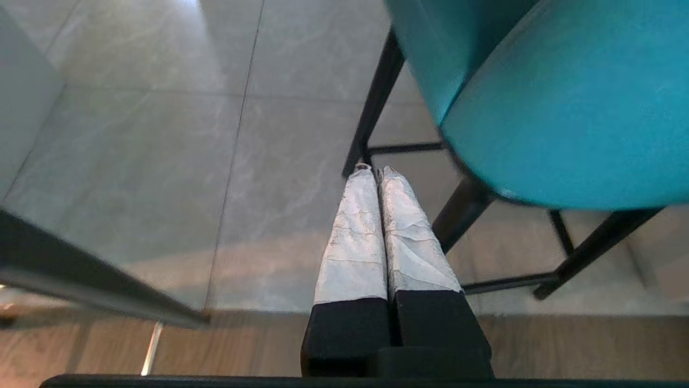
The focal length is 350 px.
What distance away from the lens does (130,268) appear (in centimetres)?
77.6

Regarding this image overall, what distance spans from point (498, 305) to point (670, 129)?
729 millimetres

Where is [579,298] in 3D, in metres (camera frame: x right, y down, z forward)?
(0.566, 0.242, 0.834)

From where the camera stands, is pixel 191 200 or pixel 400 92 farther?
pixel 400 92

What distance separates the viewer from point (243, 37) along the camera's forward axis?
116.0cm

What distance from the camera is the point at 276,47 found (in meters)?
1.15

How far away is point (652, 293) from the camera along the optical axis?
857 millimetres

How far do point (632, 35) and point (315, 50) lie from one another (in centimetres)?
112.3

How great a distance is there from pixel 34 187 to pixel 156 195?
0.29 m

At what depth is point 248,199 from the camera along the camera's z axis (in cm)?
88.3

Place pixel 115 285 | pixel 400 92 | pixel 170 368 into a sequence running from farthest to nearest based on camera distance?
pixel 400 92, pixel 170 368, pixel 115 285

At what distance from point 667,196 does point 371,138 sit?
0.80 meters

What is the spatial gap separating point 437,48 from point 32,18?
1.42 m

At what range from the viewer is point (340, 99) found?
3.512ft

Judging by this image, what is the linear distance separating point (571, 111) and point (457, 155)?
12.9cm

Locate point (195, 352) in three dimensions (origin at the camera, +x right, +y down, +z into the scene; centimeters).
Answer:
(-30.7, 31.6, 71.1)

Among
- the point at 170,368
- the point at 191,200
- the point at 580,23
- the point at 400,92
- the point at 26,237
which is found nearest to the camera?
the point at 580,23

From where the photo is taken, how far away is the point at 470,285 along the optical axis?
27.45 inches

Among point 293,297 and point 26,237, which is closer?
point 26,237

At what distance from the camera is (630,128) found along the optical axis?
0.18 meters

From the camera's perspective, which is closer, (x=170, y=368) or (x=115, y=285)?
(x=115, y=285)

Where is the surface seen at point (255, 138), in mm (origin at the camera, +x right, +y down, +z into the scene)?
(-249, -169, 974)

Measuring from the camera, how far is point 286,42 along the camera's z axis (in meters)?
1.17
